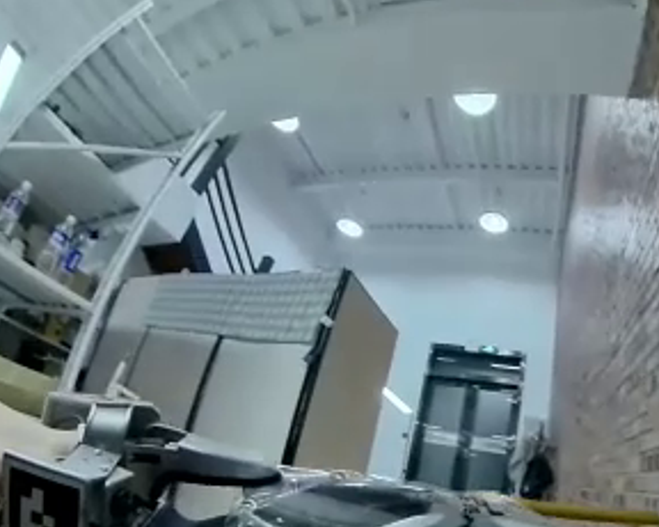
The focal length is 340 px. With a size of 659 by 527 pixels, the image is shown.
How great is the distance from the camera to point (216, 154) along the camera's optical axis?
4.808m

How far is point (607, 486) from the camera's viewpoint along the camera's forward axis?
0.844 m

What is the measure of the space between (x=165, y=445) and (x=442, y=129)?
6143mm

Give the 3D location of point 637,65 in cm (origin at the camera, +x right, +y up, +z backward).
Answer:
(115.9, 94.0, -102.4)

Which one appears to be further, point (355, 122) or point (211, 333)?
point (355, 122)

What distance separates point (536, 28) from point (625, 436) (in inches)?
68.17

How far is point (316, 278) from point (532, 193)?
17.055 feet

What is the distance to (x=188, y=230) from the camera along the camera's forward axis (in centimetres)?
455.2

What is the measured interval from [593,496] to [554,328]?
5.075m

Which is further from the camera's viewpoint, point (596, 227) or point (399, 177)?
point (399, 177)

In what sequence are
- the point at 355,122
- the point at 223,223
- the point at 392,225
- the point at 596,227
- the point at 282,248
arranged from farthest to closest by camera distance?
the point at 392,225
the point at 282,248
the point at 355,122
the point at 223,223
the point at 596,227

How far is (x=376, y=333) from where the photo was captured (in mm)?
2356

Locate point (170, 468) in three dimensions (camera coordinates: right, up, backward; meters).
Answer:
(-0.120, -0.131, -0.222)

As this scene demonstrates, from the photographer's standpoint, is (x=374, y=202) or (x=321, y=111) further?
(x=374, y=202)

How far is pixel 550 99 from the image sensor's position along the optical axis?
4262mm

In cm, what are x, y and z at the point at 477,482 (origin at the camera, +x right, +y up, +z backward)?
(223.0, -362.6, -460.6)

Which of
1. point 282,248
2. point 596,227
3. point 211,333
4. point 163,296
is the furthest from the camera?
point 282,248

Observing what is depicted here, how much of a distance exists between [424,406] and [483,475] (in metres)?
1.679

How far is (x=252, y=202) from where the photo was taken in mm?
6635

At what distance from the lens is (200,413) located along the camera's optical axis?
218.0cm

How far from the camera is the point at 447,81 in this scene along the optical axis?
65.25 inches

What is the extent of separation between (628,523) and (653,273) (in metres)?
0.790

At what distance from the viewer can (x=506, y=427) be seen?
483.4cm
